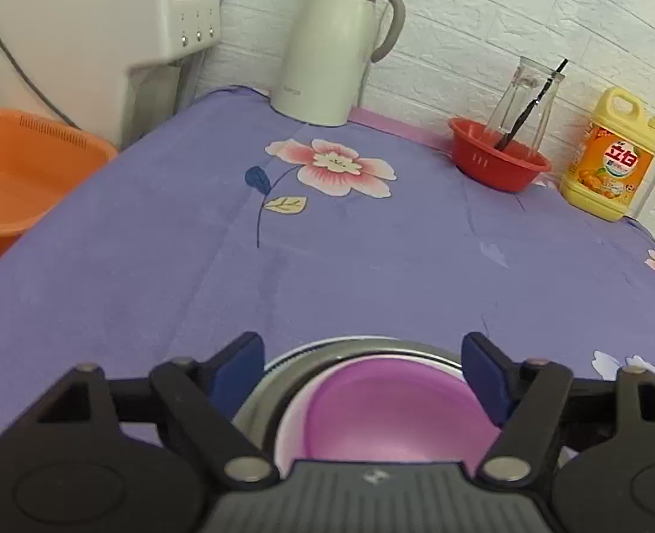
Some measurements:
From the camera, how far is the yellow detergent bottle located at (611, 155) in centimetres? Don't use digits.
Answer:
sixty-three centimetres
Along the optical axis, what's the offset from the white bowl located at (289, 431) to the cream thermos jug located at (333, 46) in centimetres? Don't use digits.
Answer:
forty-four centimetres
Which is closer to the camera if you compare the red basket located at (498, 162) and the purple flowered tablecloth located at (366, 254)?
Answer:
the purple flowered tablecloth
